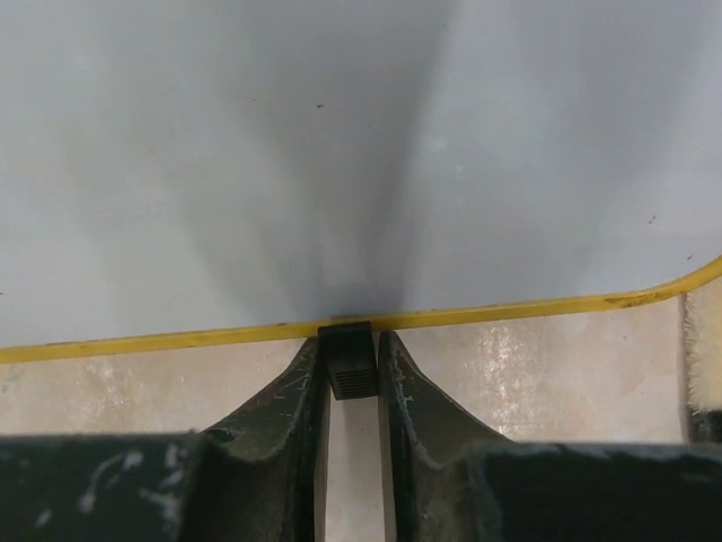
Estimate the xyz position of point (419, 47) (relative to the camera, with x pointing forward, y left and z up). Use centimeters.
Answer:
(6.7, -0.8, 3.1)

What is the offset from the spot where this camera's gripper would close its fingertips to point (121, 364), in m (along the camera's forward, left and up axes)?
(0.006, 0.075, -0.008)

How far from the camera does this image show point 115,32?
65 mm

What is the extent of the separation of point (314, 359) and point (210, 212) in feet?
0.139

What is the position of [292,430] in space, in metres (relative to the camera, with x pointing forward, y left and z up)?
(0.076, 0.011, -0.025)

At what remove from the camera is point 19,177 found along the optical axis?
86 mm

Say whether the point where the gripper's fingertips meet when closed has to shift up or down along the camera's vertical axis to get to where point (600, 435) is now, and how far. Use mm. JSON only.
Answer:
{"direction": "down", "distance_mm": 30}

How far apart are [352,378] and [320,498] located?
1.72 inches

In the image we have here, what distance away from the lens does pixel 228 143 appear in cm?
8.0

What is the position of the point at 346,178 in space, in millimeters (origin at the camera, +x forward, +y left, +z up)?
(86, 2, 16)

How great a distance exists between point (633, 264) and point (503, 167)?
4.4 cm

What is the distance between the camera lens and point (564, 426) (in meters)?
0.150

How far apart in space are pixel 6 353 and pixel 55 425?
0.118 ft

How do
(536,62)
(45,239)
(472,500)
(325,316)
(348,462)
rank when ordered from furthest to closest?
(348,462)
(325,316)
(45,239)
(536,62)
(472,500)

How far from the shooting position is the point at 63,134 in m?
0.079

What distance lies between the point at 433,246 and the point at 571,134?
0.112 ft

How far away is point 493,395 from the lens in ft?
0.495

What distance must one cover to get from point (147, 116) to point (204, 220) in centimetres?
2.4

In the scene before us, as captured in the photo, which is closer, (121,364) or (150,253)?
(150,253)

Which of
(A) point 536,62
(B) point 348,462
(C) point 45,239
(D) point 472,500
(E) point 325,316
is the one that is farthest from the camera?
(B) point 348,462

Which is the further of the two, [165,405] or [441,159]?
[165,405]

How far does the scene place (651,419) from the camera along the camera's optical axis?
149 millimetres

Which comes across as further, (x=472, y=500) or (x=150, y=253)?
(x=150, y=253)

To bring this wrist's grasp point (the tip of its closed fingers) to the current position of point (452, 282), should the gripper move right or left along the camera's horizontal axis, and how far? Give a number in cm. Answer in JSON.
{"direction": "right", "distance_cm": 2.2}

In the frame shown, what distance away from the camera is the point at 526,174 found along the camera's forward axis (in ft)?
0.280

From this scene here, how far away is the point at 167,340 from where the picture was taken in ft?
0.421

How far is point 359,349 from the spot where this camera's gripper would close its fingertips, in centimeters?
2.4
